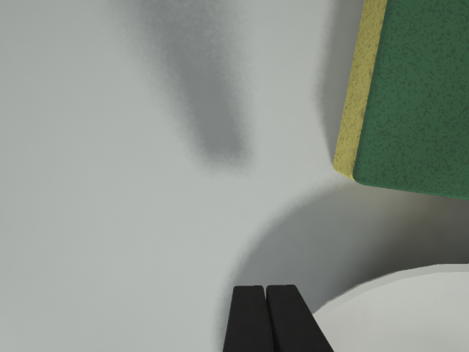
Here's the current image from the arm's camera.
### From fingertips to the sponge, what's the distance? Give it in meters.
0.078 m

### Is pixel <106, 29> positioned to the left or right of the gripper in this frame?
Left

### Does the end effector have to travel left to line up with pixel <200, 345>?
Yes

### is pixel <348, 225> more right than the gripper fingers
Yes

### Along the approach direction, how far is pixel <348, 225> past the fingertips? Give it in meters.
0.047 m

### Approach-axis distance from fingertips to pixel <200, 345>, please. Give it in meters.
0.047 m

